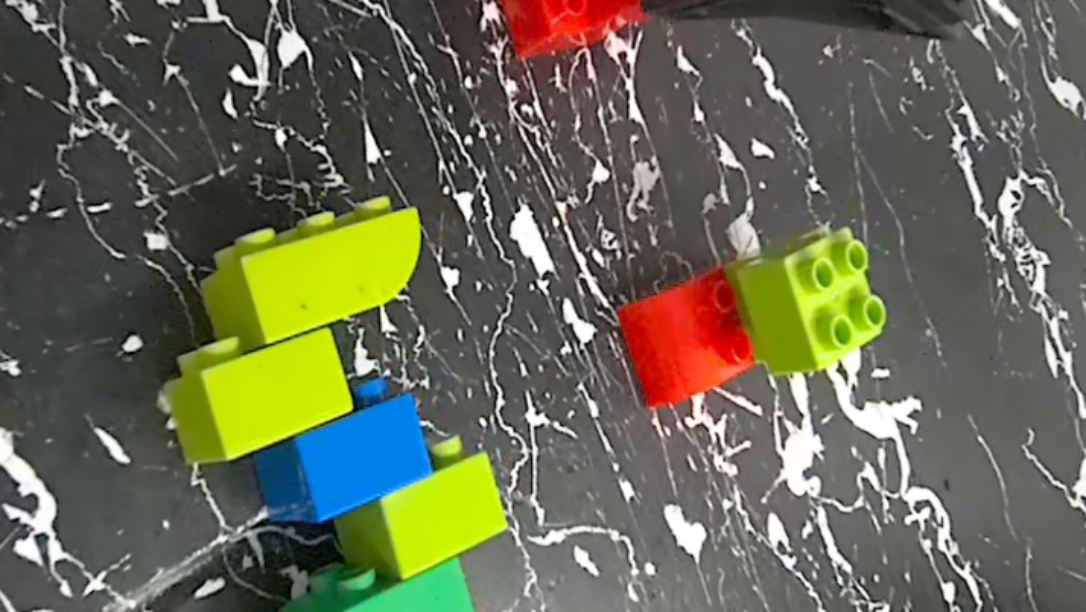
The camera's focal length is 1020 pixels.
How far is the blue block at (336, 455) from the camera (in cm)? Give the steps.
Real size ≈ 3.9 cm
Edges: (261, 490), (418, 418)
Size in the image = √((418 − 261)² + (490 − 418)²) = 173 px
Depth = focal length × real size / size in the image = 1020 × 3.9 / 173 = 23.0 cm
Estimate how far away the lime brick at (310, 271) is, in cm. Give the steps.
Real size ≈ 5.2 cm
Edges: (206, 305), (419, 237)
Size in the image = √((419 − 206)² + (305 − 237)²) = 224 px
Depth = focal length × real size / size in the image = 1020 × 5.2 / 224 = 23.7 cm
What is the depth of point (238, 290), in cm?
22.9
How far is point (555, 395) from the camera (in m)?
0.301
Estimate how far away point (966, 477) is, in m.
0.404
